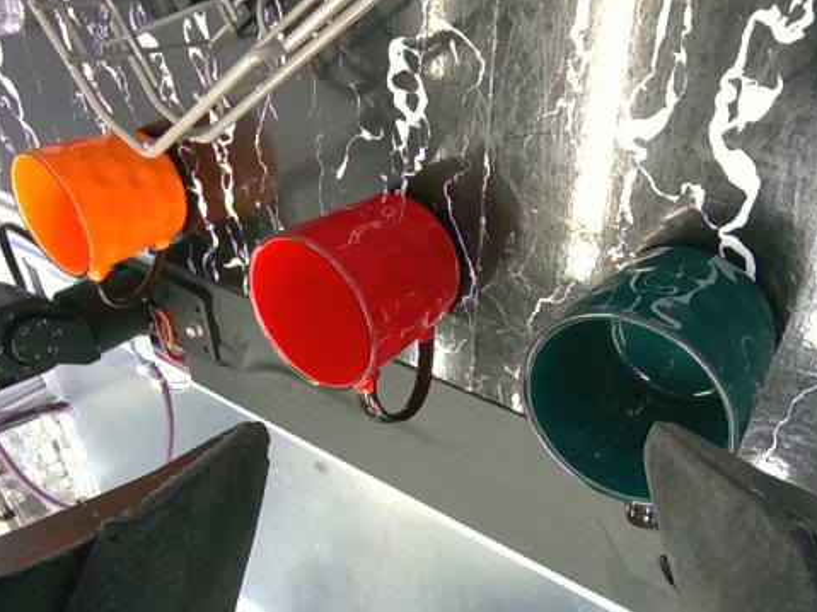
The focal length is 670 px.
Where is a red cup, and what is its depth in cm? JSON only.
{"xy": [355, 283], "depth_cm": 31.7}
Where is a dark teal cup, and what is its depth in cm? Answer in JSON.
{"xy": [609, 357], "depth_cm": 33.4}
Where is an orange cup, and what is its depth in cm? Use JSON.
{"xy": [98, 203], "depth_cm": 44.3}
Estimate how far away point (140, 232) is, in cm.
47.5
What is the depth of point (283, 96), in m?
0.401
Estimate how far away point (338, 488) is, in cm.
56.9
